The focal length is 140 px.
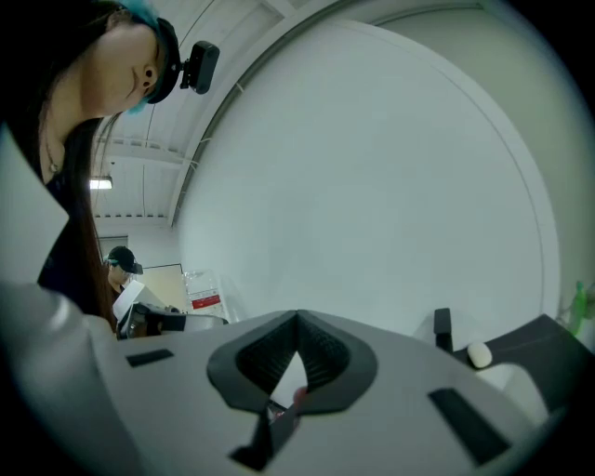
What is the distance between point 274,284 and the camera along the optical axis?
61.9cm

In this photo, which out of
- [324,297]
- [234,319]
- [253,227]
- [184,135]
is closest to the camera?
[324,297]

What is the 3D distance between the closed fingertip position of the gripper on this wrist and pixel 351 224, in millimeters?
358

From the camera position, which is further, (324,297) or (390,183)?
(324,297)

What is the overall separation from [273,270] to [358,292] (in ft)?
1.215

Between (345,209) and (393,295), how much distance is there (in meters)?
0.289

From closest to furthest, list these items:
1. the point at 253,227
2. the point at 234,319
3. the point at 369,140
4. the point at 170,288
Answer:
the point at 369,140 < the point at 253,227 < the point at 234,319 < the point at 170,288

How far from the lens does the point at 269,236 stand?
634 millimetres

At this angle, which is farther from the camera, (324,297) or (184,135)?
(184,135)

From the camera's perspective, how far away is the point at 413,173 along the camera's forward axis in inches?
11.57

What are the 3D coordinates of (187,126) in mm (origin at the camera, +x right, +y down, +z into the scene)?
(-1247, -1251, 1090)

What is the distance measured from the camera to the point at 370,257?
37.5cm

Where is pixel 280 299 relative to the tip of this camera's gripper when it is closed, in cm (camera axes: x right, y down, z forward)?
(-7.2, 22.8, 49.5)

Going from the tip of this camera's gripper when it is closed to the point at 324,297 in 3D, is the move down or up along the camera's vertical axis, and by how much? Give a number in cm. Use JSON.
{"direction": "down", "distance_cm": 15.5}

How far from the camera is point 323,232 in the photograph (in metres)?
0.466

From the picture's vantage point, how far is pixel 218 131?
109.7 centimetres

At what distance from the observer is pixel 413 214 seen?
0.303 m

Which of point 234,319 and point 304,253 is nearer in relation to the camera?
point 304,253

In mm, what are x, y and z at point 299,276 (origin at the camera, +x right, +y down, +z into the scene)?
(7, 151, 532)

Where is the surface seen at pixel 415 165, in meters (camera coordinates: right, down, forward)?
(0.314, -0.195, 0.288)

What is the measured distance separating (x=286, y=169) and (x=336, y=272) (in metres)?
0.455

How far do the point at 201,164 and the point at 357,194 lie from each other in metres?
1.850

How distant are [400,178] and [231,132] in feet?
4.044

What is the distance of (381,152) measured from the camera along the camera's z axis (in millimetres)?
339

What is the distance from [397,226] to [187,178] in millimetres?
2592

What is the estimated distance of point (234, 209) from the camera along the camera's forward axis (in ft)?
2.733

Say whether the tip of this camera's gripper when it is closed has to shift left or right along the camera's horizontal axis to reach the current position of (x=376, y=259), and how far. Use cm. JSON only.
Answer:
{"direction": "right", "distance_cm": 22.8}
